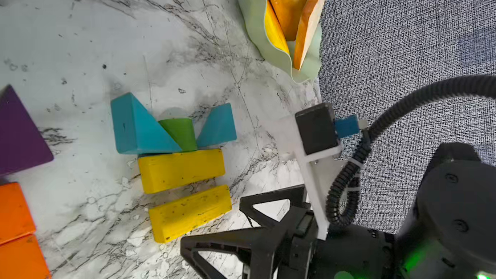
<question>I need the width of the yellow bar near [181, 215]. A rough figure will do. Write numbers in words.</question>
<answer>three centimetres</answer>
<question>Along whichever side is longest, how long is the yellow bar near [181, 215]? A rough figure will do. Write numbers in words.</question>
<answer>nine centimetres</answer>
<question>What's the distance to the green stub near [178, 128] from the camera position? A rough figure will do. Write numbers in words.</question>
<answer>twenty-three centimetres</answer>
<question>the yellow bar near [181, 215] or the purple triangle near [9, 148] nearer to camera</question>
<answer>the purple triangle</answer>
